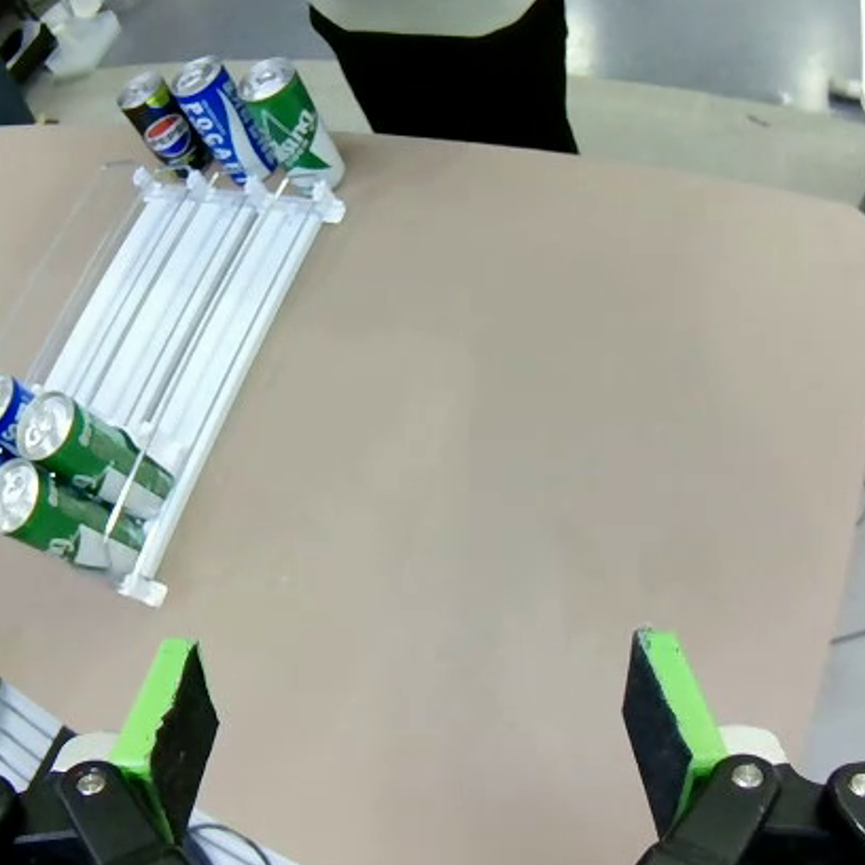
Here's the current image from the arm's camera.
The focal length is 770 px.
In the real world, how wide is the green can at (276, 98)? Use centimetres.
My estimate is 5.1 cm.
Find the distance between the black can at (149, 104) and the camera. Use centimetres.
Looks like 65.4 cm.
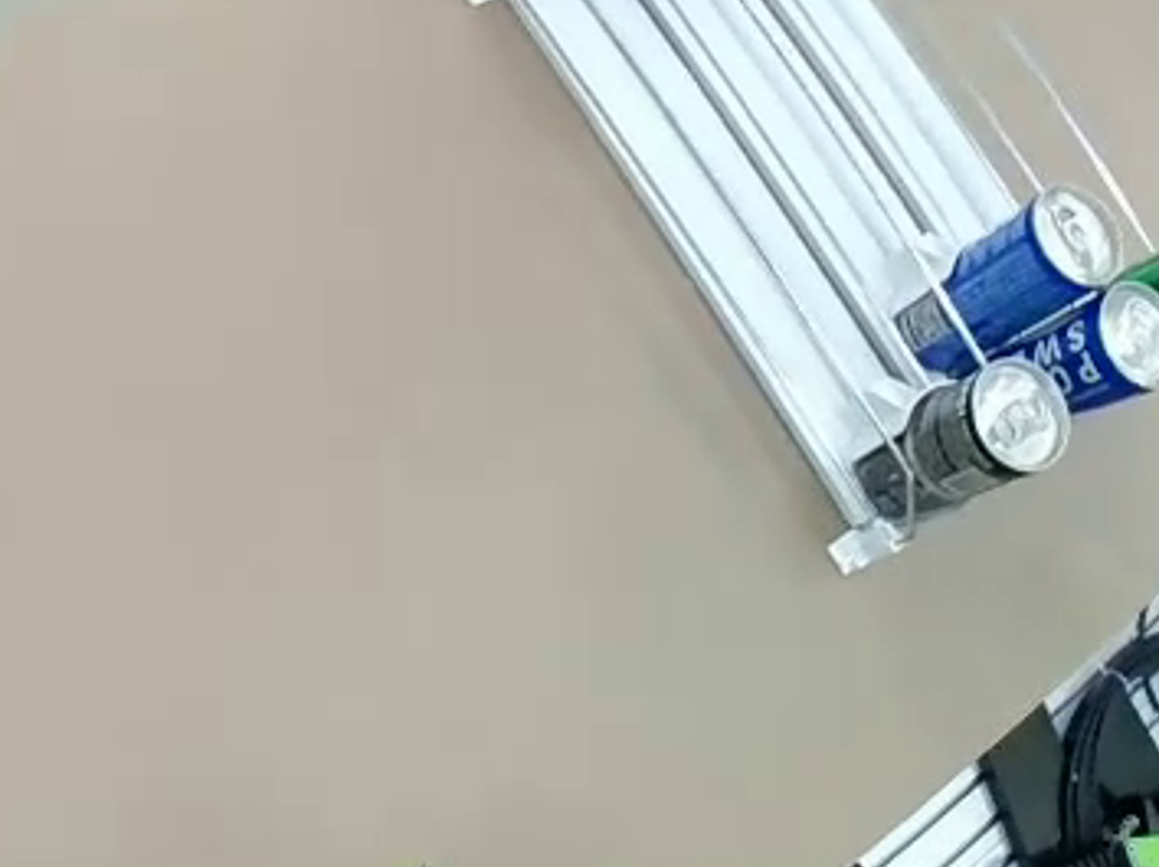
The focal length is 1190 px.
In the real world, how wide is the black can at (996, 426)? Use centimetres.
My estimate is 5.0 cm.
Find the distance between the rack at (813, 181) and the camera. Use centimetres.
Looks like 62.8 cm.
